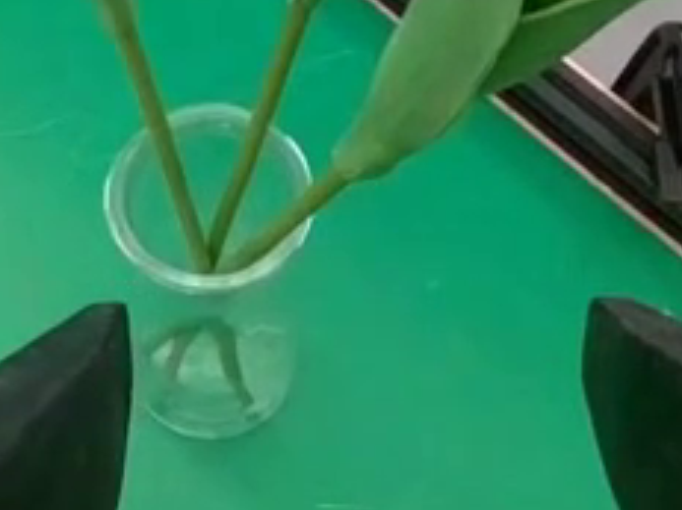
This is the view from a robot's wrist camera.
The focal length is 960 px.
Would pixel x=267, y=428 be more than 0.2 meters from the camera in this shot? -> Yes.
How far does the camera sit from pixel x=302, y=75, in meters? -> 0.398
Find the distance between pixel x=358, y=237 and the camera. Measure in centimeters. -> 37.2
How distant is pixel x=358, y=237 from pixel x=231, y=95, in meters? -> 0.080
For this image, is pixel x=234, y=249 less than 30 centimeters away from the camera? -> Yes.
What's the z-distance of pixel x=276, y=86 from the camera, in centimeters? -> 21.0
